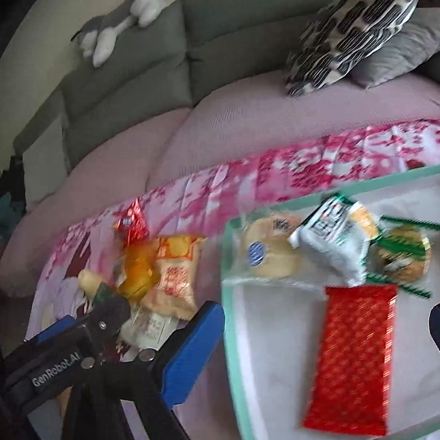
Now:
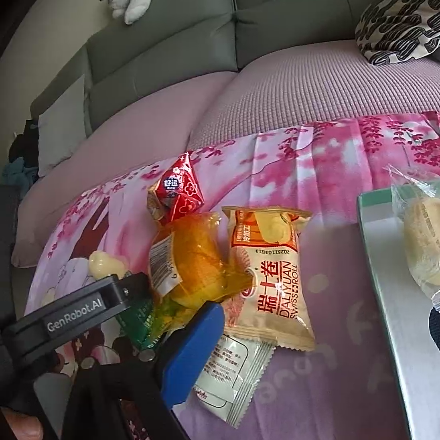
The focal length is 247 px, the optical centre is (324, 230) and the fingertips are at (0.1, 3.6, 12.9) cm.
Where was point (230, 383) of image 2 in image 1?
[156, 341]
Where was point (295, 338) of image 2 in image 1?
[187, 312]
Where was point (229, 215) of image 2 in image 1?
[157, 240]
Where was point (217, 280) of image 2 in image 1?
[145, 278]
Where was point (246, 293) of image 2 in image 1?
[157, 285]
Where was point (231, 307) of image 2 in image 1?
[151, 294]
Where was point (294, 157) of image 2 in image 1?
[209, 193]
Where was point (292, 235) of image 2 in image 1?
[189, 250]
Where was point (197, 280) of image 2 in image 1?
[135, 278]
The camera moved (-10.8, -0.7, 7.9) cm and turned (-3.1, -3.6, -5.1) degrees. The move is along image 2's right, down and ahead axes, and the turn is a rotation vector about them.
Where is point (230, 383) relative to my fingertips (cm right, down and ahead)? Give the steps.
In image 1: (156, 341)
Lens distortion: too large to triangulate
Depth ≈ 12.0 cm
Right of the camera ≈ -5.7 cm
Down from the camera ≈ 9.1 cm
Offset = (right, down, depth) - fingertips = (-5.7, 9.1, 12.0) - (0.1, 3.6, 12.9) = (-5.8, 5.5, -0.9) cm
If I closed now, would that point be between the fingertips? no
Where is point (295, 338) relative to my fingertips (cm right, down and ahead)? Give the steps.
In image 1: (187, 312)
Lens distortion: too large to triangulate
Depth ≈ 13.4 cm
Right of the camera ≈ -1.7 cm
Down from the camera ≈ 6.3 cm
Offset = (right, down, depth) - fingertips = (-1.7, 6.3, 13.4) - (0.1, 3.6, 12.9) = (-1.8, 2.7, 0.5) cm
If I closed now, would that point be between the fingertips? no
